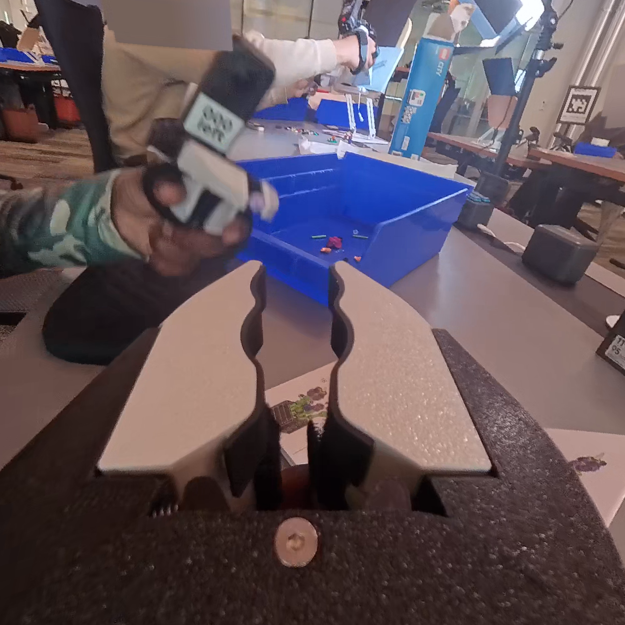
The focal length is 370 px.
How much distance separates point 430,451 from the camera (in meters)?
0.069

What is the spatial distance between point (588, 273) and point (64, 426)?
0.694 metres

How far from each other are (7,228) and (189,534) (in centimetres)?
31.9

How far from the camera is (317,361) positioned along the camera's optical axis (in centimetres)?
30.2

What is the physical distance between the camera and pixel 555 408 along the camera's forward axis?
302 mm

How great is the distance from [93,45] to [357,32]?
0.748 meters

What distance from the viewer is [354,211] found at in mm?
605

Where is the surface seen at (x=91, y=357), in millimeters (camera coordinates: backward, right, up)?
(-256, -157, -30)

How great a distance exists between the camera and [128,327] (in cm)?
27.4

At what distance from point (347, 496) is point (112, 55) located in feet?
3.666

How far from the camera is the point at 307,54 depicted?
0.986 m

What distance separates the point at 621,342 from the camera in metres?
0.356

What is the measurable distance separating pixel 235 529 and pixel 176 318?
0.190 feet

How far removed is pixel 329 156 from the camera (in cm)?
54.6

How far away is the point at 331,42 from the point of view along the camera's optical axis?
3.374 ft

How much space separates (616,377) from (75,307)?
0.475m

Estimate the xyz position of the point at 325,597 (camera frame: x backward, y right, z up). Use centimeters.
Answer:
(-4.8, 0.1, -3.5)

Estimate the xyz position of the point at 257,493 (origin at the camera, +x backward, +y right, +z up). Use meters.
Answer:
(-0.194, -0.029, -0.092)
